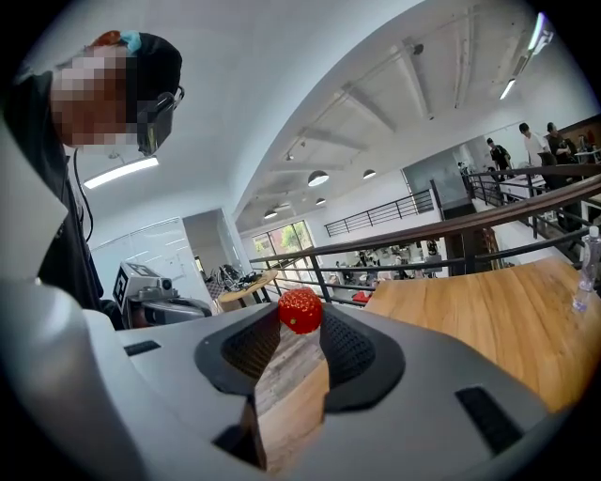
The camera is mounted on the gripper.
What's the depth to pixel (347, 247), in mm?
around 904 mm
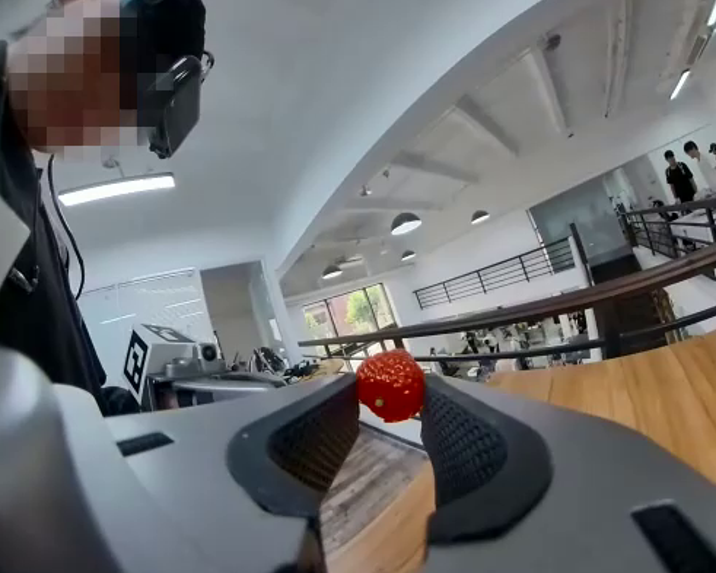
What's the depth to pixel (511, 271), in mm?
around 4950 mm
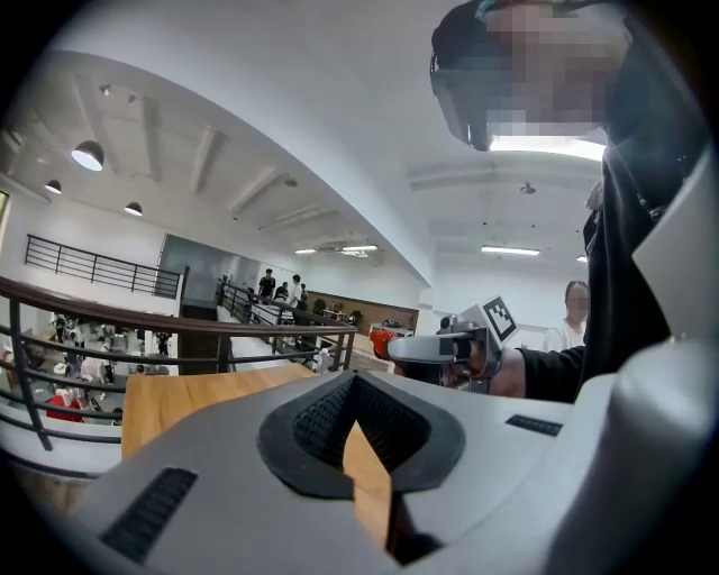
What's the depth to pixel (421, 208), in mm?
around 2781 mm
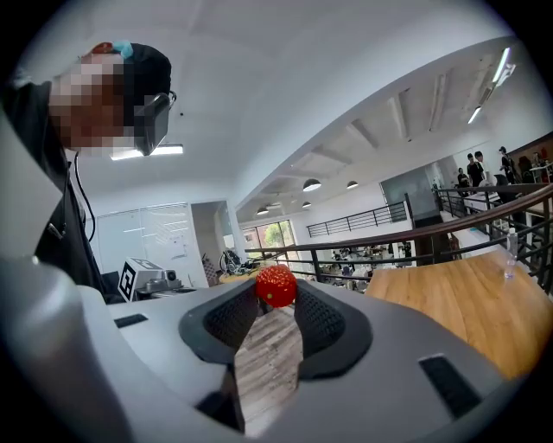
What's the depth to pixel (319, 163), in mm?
around 4605 mm
